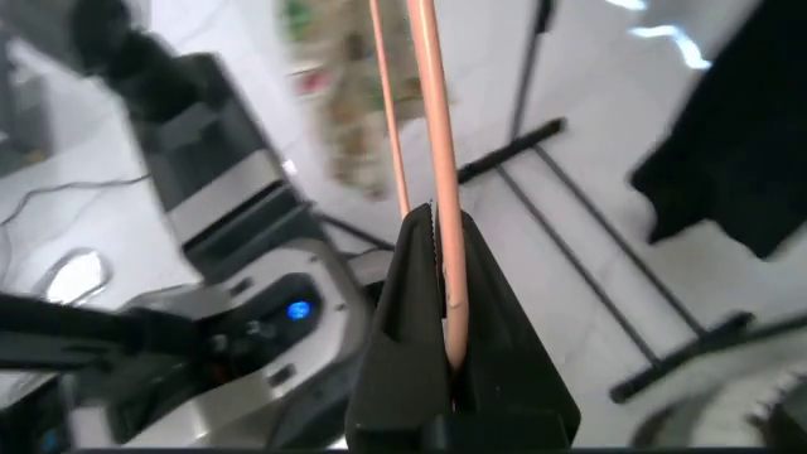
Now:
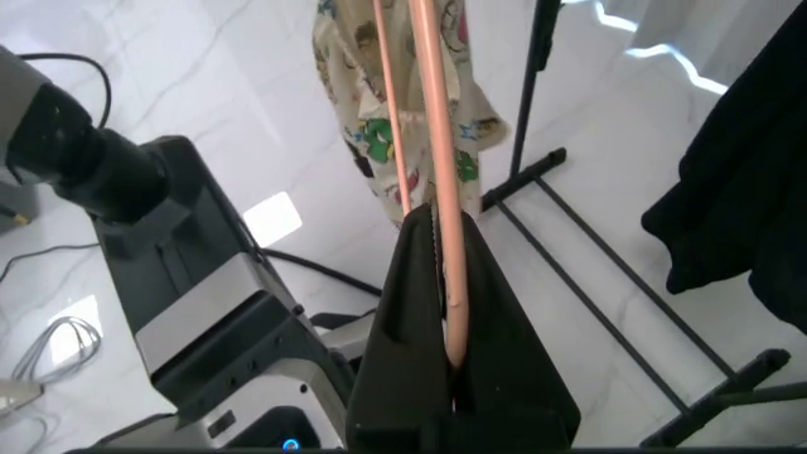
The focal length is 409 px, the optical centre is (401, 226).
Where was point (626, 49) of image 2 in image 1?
[631, 28]
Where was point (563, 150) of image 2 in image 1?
[563, 120]
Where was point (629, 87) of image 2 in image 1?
[631, 64]
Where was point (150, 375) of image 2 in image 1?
[182, 245]
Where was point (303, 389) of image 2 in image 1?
[312, 259]
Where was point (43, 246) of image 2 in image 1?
[58, 183]
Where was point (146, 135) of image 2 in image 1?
hidden
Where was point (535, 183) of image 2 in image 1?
[533, 150]
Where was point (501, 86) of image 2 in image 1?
[508, 56]
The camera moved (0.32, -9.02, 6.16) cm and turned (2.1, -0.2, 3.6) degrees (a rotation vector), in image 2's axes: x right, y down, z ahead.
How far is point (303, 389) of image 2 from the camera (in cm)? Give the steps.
Same point in image 1: (312, 259)
Lens distortion: small
With the camera's turn undone = (312, 259) rotated by (-2.1, 0.2, -3.6) degrees = (316, 280)
Parallax in y = 280 - 389 = -109 px
Pixels from centre = 280 - 226 = 54 px
Depth = (focal length * move down - pixels from centre * move ahead) / parallax = (409 * (-9.02) - 54 * 6.16) / (-109) = (-3689.18 - 332.64) / (-109) = -4021.82 / (-109) = 36.9 cm
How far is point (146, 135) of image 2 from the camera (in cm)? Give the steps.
Same point in image 1: hidden, so can't triangulate
Estimated depth ≈ 153.4 cm
